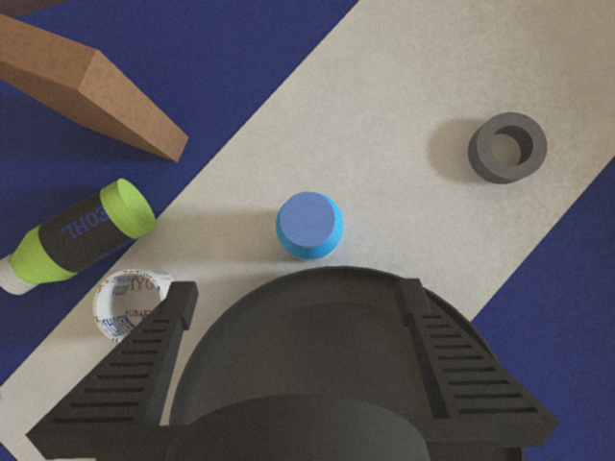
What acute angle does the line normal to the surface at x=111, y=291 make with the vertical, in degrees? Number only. 89
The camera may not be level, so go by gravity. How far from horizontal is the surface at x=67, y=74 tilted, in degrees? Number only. 0
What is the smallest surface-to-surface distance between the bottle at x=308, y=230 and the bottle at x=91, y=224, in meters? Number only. 0.103
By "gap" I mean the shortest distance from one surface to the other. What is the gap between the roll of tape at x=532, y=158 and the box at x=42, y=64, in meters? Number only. 0.233
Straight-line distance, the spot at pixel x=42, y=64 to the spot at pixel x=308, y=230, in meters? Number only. 0.160
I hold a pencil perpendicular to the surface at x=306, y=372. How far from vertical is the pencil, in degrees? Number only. 0
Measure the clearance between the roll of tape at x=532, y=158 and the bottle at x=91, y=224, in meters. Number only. 0.259
